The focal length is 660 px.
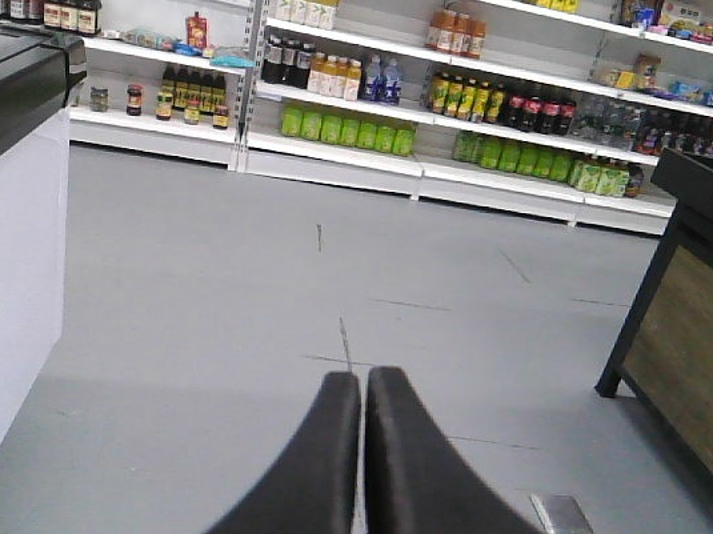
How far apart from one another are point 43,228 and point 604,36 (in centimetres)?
330.2

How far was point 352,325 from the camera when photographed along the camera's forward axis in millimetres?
2070

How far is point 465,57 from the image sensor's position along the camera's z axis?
329.0 centimetres

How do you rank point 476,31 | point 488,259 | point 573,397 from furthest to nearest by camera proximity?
point 476,31 > point 488,259 > point 573,397

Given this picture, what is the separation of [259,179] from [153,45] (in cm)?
75.9

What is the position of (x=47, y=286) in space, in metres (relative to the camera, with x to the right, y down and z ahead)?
(-0.477, 0.030, 1.033)

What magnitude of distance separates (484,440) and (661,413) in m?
0.491

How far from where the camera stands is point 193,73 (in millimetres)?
3282

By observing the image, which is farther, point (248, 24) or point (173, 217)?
point (248, 24)

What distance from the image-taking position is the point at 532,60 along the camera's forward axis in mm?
3532

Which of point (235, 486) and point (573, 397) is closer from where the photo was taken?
point (235, 486)

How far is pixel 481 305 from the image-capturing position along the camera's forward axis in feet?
7.899

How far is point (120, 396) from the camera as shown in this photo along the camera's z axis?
1549 millimetres

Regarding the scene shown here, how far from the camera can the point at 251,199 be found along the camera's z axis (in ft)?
9.475

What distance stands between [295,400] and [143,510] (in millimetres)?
483

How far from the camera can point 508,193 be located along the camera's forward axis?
3425 millimetres

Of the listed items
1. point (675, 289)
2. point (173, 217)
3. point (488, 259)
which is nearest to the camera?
point (675, 289)

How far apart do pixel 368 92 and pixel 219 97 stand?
0.743 m

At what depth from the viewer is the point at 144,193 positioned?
2679 millimetres

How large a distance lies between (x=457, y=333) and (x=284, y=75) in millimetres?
1700

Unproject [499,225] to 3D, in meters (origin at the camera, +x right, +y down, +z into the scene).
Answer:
(0.714, -0.207, 3.295)

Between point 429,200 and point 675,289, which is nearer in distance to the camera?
point 675,289

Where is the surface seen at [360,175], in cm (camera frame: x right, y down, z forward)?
(1.9, -46.0, 327.9)
